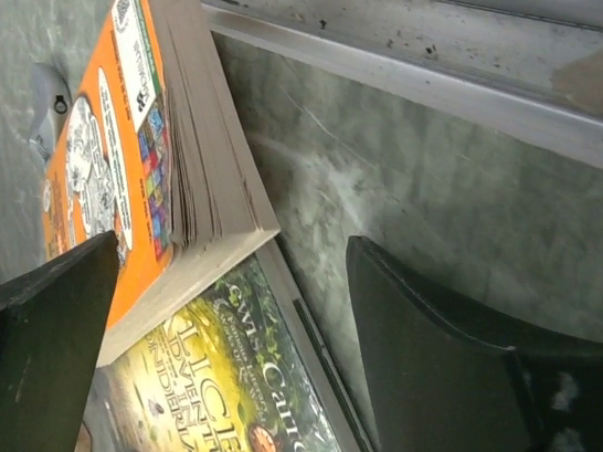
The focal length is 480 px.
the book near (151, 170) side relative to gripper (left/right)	left
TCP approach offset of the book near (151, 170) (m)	0.031
